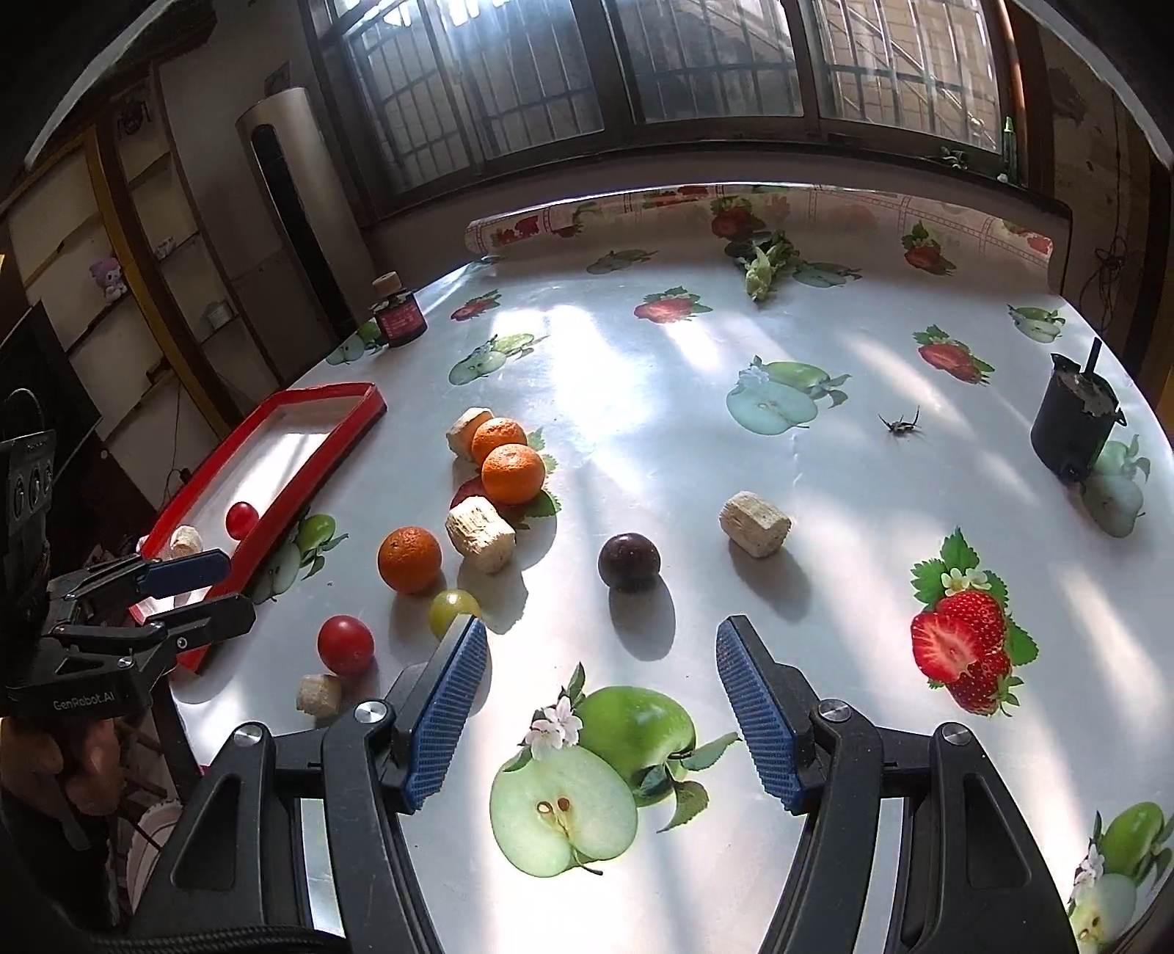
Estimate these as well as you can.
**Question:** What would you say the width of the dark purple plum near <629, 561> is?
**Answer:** 0.027 meters.

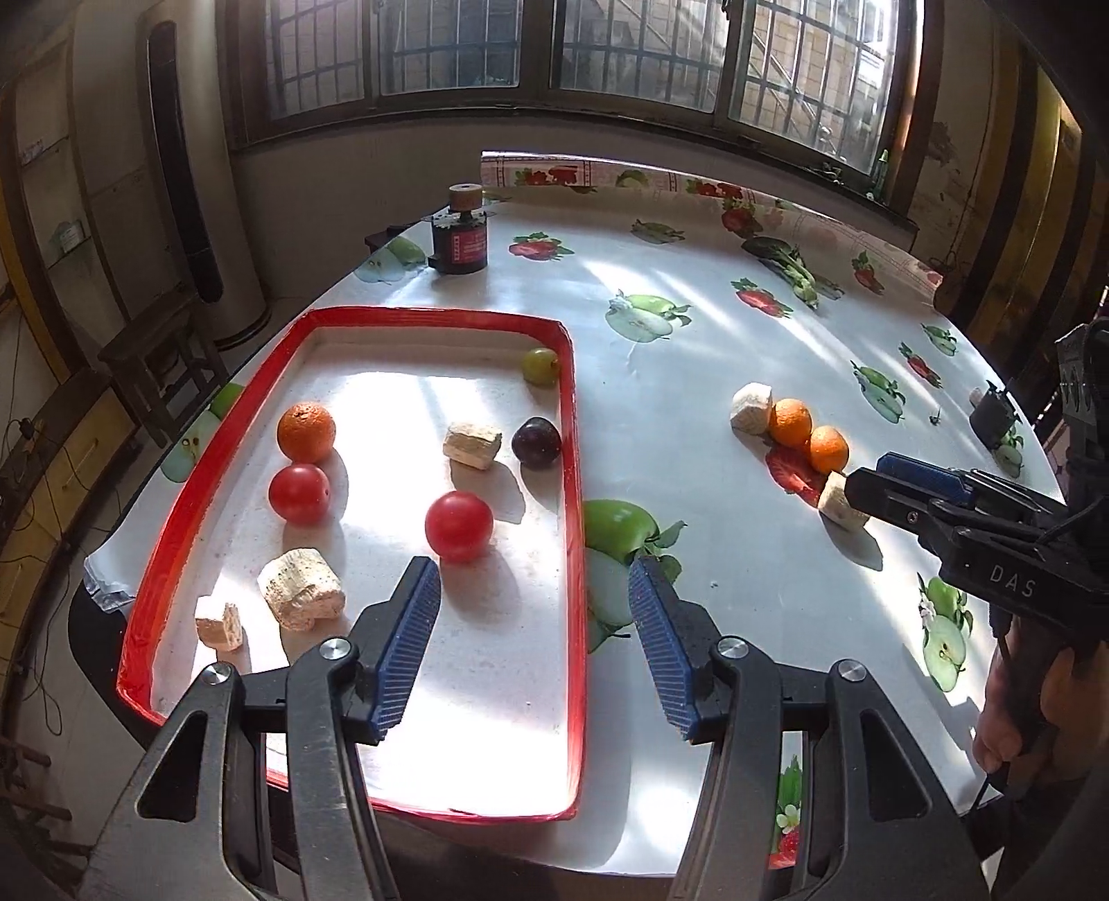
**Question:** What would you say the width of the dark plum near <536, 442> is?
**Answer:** 0.027 meters.

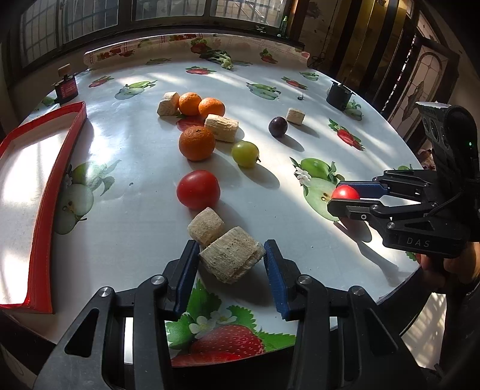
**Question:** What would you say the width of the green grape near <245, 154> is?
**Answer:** 0.028 meters.

